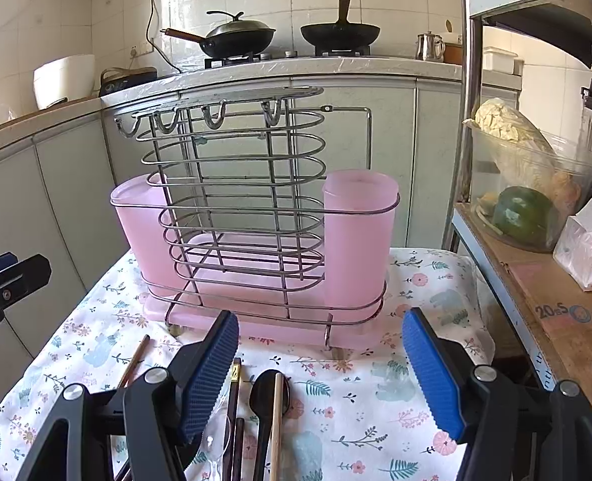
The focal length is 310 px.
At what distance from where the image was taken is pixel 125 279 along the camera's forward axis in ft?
1.36

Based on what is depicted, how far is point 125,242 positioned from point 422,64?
135.2cm

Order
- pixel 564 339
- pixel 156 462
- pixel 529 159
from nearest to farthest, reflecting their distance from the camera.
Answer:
pixel 156 462 < pixel 564 339 < pixel 529 159

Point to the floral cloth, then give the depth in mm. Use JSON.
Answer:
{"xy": [375, 447], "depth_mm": 200}

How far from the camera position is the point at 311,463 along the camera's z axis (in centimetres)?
19.5

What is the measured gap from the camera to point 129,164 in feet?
3.57

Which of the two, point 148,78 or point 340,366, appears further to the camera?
point 148,78

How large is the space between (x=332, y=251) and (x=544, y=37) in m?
0.54

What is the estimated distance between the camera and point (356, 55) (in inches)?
40.23

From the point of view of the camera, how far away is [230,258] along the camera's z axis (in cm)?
38.3

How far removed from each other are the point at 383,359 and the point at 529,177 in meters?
0.35

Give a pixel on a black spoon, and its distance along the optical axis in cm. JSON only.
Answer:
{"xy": [264, 402], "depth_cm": 24.4}

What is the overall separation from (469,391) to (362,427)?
0.19 m

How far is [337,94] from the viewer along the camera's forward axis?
88.0 cm

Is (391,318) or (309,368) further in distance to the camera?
(391,318)

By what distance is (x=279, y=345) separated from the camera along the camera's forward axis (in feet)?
1.01

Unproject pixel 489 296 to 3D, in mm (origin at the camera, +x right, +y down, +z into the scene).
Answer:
(296, 89, 404)

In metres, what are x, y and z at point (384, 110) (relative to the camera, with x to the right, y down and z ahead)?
(0.274, -0.410, 0.883)

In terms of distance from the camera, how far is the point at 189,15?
1.23m
